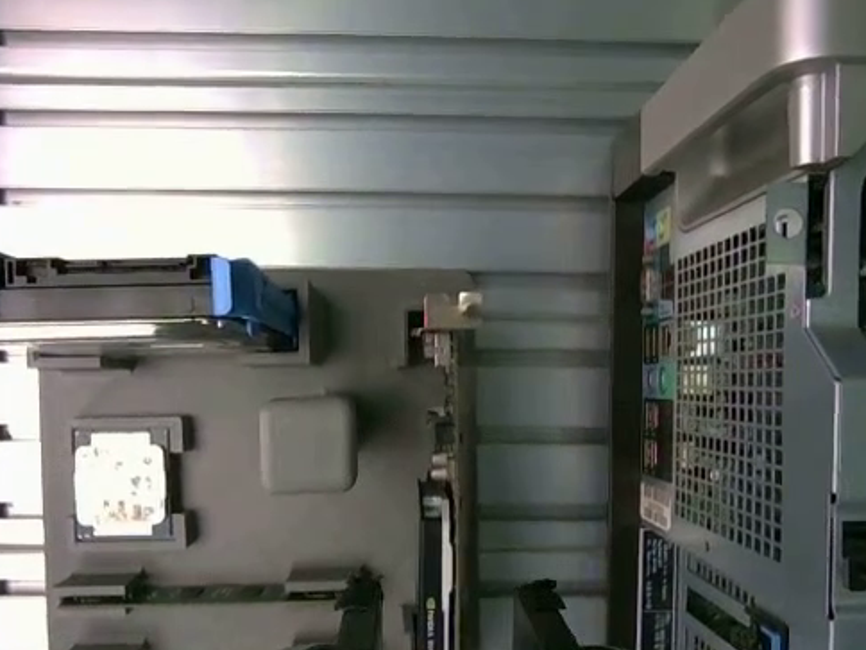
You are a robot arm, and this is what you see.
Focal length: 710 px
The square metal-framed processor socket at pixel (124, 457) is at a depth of 34 cm.
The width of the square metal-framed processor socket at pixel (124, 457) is 5 cm.
